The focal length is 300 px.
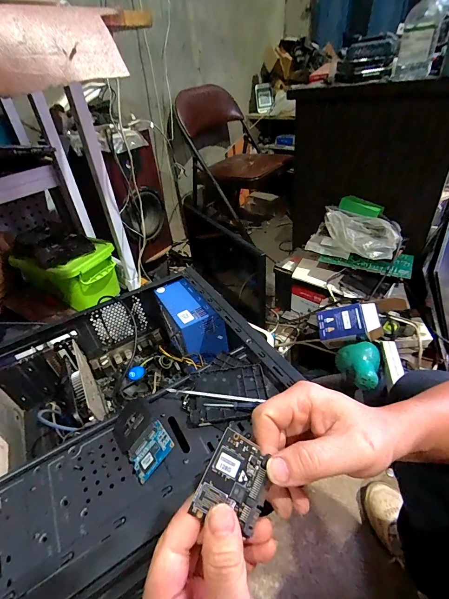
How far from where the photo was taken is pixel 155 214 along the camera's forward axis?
1.165 metres

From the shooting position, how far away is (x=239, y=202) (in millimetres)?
1864

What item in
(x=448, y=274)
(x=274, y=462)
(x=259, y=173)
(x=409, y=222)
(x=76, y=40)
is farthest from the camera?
(x=259, y=173)

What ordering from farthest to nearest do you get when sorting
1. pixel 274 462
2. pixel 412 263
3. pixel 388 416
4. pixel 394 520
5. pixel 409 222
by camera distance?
pixel 409 222, pixel 412 263, pixel 394 520, pixel 388 416, pixel 274 462

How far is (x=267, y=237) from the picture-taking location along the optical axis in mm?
1658

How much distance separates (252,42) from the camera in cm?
115.9

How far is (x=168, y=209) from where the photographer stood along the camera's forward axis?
159.3 centimetres

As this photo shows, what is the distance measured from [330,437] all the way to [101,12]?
597 mm

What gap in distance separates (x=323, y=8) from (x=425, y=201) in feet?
2.298

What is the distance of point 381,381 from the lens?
0.770 meters

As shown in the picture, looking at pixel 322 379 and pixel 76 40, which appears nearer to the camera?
pixel 76 40

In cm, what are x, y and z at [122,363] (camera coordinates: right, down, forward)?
(-22.5, 14.0, 66.3)

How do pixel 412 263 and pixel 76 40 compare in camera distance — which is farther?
pixel 412 263

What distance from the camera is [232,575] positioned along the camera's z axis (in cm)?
15.9

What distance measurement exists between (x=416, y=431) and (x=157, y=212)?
1.107 m

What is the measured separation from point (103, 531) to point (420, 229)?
1.294 meters

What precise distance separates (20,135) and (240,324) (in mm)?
927

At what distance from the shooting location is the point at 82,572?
0.264 metres

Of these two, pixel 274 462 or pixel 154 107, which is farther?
pixel 154 107

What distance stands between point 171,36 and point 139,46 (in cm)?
12.4

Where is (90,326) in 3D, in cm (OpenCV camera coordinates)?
(-26.5, 5.4, 59.7)

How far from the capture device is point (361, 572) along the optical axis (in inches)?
23.60

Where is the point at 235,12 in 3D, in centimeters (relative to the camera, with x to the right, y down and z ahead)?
(3.9, -98.7, 103.7)
